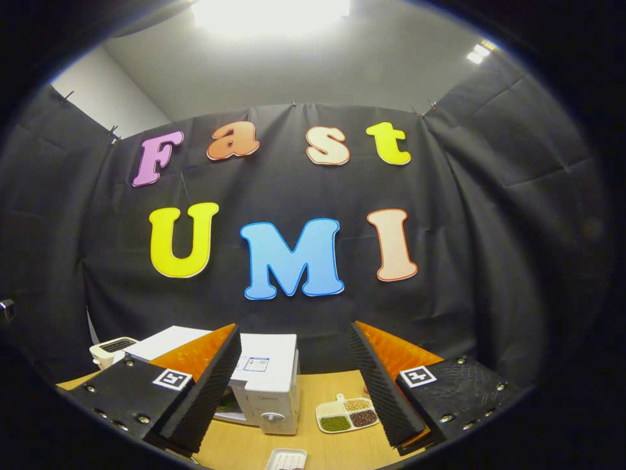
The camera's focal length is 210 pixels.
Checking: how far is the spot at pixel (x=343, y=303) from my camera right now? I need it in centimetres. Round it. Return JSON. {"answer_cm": 70}
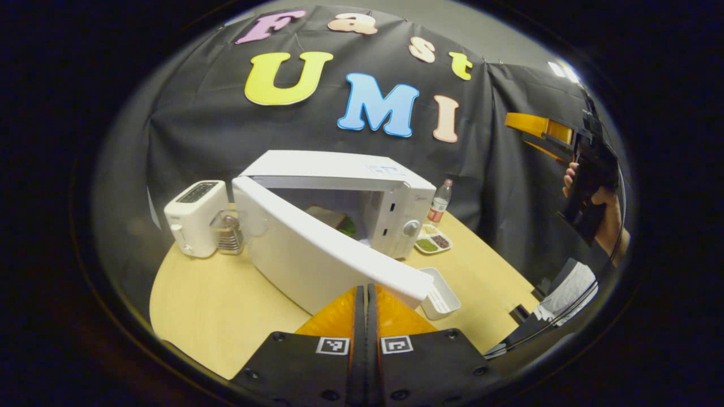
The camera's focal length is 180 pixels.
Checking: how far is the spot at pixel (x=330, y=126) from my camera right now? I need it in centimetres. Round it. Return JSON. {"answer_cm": 67}
